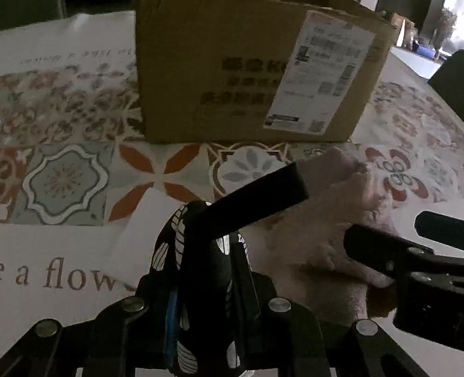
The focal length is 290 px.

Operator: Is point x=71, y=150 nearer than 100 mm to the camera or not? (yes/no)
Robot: no
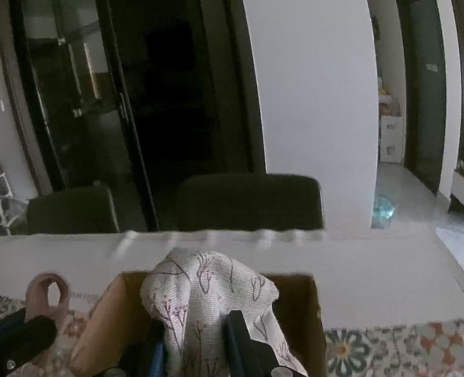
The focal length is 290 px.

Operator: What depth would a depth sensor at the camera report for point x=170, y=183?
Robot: 1765 mm
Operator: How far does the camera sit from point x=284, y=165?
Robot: 1464 mm
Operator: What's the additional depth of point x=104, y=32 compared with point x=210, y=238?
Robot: 708 mm
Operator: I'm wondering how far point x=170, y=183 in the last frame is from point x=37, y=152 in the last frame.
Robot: 1011 mm
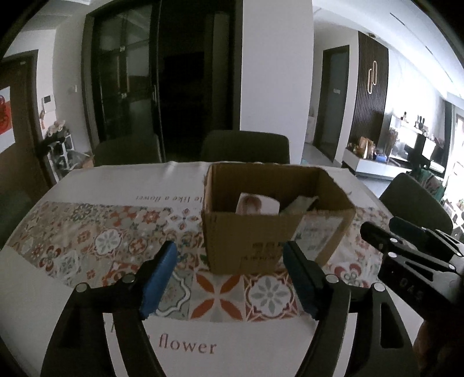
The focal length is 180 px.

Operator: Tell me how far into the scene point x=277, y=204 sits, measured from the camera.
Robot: 314 mm
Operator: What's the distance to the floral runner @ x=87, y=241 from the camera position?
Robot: 342 mm
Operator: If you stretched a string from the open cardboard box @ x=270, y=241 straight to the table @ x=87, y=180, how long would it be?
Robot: 781 mm
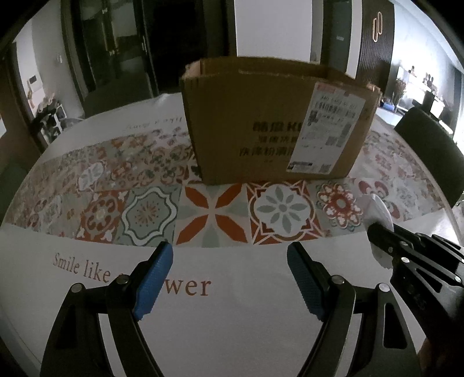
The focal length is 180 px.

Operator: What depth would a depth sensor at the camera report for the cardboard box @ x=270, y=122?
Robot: 174 mm
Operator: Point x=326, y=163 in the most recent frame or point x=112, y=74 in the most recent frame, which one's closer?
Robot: point x=326, y=163 in the most recent frame
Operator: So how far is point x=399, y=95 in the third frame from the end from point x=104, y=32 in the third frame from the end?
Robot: 3204 mm
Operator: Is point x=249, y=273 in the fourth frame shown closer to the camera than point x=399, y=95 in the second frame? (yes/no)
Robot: yes
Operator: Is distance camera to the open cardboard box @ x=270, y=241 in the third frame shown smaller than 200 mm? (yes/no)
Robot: no
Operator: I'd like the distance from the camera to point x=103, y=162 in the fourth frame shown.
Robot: 321 mm
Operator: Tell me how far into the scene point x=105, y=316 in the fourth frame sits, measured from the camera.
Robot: 135 mm
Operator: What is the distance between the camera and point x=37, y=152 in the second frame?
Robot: 1694 mm
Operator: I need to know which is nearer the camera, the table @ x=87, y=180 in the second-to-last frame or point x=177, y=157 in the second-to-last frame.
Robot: the table @ x=87, y=180 in the second-to-last frame
